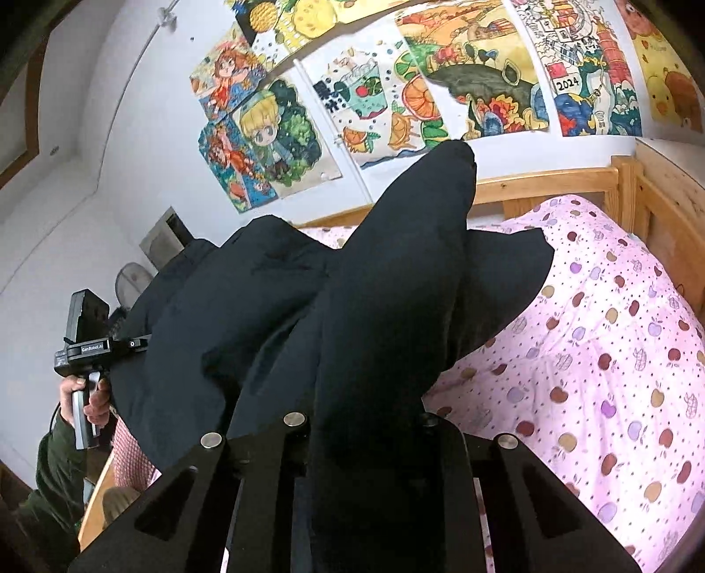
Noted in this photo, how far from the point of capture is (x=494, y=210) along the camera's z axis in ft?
1.834

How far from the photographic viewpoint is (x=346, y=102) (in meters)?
0.555

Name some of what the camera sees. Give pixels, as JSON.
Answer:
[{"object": "jacket", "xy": [247, 318]}]

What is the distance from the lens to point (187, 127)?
75.5cm

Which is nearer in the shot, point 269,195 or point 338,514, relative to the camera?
point 338,514

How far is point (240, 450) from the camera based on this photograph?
7.1 cm

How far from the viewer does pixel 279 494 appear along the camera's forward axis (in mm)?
52

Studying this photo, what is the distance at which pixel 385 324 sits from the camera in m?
0.094

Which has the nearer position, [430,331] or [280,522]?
[280,522]

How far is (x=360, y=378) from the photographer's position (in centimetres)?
8.9

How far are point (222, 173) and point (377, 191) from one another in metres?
0.607

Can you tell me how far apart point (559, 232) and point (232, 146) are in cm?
94.5

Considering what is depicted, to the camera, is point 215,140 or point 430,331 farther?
point 215,140

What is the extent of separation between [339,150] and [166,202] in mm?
1093

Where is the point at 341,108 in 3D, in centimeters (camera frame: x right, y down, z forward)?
(-3.2, -48.2, 56.9)

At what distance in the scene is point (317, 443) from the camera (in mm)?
80

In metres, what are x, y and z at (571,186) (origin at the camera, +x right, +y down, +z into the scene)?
(0.469, -0.244, 0.413)

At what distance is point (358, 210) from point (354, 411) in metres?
0.679
